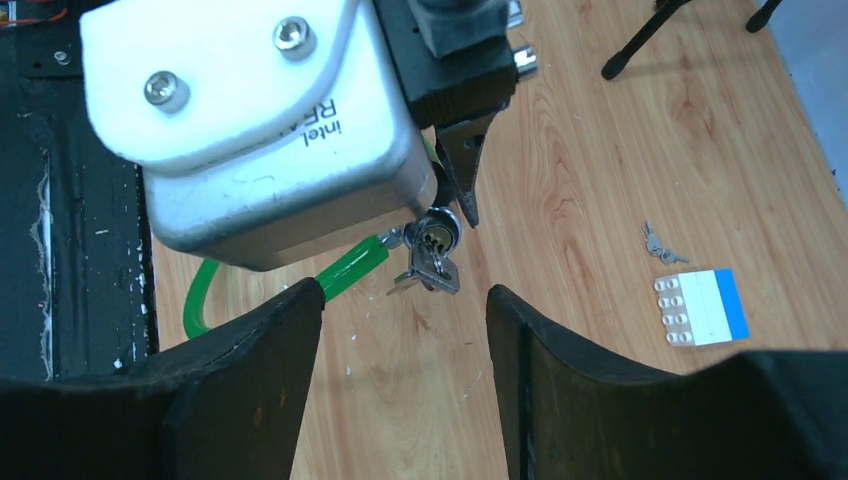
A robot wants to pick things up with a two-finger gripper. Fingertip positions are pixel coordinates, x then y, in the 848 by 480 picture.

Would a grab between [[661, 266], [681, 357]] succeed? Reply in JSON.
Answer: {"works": true}

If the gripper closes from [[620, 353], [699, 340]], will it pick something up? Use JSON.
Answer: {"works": false, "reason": "finger_hits_object"}

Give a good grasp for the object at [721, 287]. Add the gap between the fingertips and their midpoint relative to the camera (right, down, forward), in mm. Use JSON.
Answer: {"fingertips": [[668, 265], [708, 353]], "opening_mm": 87, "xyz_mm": [255, 67, 404]}

